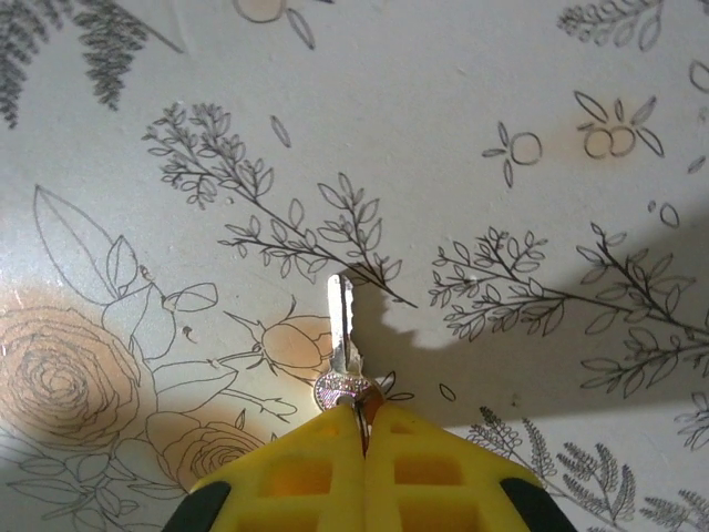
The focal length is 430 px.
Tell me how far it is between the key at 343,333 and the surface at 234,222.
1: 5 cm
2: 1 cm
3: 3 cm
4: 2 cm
3

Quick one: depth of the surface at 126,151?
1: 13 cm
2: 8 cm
2

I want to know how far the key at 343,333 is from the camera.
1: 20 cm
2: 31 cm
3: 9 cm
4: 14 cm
3

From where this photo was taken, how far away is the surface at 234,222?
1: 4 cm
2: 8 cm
2

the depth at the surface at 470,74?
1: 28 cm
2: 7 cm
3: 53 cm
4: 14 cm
2

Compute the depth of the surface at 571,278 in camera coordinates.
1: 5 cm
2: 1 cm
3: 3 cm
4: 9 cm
4

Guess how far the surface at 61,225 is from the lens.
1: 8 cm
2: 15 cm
1

